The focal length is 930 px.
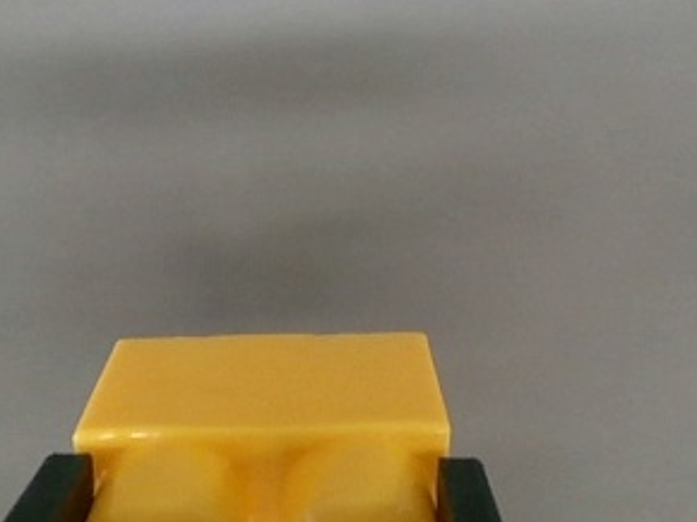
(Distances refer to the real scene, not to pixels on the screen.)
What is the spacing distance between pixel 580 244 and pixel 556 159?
0.123 ft

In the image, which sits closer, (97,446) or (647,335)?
(97,446)

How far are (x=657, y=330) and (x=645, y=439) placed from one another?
5.1cm

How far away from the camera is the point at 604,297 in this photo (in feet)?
1.278

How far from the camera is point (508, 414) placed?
0.408 metres

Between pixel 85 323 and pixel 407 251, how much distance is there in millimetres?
134

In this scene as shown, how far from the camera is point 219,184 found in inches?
14.22

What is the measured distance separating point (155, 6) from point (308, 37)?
0.190 feet

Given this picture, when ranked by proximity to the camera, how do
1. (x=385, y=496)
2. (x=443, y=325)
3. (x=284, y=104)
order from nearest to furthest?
(x=385, y=496)
(x=284, y=104)
(x=443, y=325)

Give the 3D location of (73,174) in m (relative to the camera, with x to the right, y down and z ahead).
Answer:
(-0.106, -0.034, 0.356)

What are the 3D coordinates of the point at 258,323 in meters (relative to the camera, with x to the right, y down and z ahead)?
(-0.037, 0.025, 0.385)

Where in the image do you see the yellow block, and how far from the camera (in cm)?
[263,463], 15.7 cm

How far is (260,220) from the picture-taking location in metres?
0.368

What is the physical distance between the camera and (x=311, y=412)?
0.163 metres

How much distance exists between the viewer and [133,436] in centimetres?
15.7

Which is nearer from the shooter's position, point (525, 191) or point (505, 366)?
point (525, 191)

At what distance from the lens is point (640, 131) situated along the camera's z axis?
1.193 ft

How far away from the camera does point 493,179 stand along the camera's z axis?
0.367 m
